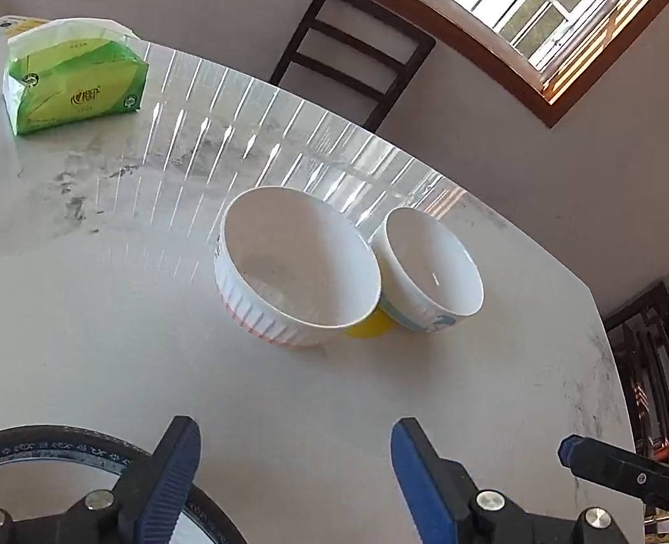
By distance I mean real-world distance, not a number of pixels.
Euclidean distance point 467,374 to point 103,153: 41 cm.
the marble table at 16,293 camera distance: 19 cm.
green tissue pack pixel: 76,77
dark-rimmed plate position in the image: 3,445
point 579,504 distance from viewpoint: 36 cm.
